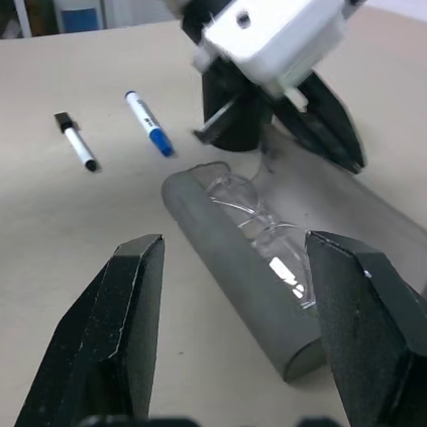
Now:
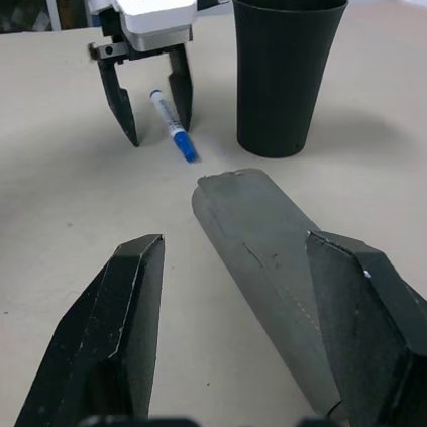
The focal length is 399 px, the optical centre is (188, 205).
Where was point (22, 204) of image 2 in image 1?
[0, 202]
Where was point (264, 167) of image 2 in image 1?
[232, 159]
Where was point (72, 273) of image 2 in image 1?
[50, 263]
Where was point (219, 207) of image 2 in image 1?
[188, 195]
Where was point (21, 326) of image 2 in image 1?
[3, 313]
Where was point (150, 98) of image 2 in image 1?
[125, 98]
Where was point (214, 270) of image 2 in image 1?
[185, 254]
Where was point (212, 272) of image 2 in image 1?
[183, 255]
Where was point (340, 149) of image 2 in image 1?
hidden
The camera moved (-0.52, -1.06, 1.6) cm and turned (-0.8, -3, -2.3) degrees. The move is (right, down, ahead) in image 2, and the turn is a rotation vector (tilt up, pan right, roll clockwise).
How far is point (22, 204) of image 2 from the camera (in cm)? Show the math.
Match in image 1: (0, 202)
Lens distortion: small
Without the rotation = (0, 202) rotated by (0.8, 3, 2.3) degrees = (25, 190)
Parallax in y = 190 - 204 = -14 px
Pixels from centre = 190 - 205 = -15 px
Depth = (focal length · move down - pixels from centre · move ahead) / parallax = (399 · (-1.06) - (-15) · 1.6) / (-14) = (-422.94 - (-24)) / (-14) = -398.94 / (-14) = 28.5 cm
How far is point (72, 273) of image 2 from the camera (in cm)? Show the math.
Match in image 1: (50, 263)
Lens distortion: small
Without the rotation = (50, 263) rotated by (0.8, 3, 2.3) degrees = (71, 251)
Parallax in y = 251 - 273 = -22 px
Pixels from centre = 251 - 205 = 46 px
Depth = (focal length · move down - pixels from centre · move ahead) / parallax = (399 · (-1.06) - 46 · 1.6) / (-22) = (-422.94 - 73.6) / (-22) = -496.54 / (-22) = 22.6 cm
